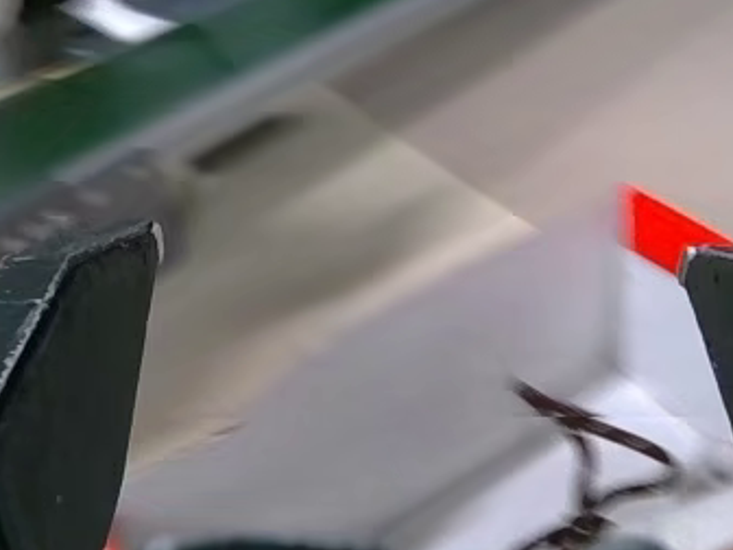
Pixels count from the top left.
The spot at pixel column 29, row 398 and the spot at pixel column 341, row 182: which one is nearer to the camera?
the spot at pixel column 29, row 398
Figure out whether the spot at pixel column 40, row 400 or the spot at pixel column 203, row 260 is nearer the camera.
the spot at pixel column 40, row 400
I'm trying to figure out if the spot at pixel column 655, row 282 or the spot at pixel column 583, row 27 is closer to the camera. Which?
the spot at pixel column 655, row 282
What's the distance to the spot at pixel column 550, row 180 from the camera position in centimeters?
about 43.4 centimeters
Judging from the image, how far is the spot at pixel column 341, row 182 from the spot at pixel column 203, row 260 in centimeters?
about 8.6 centimeters
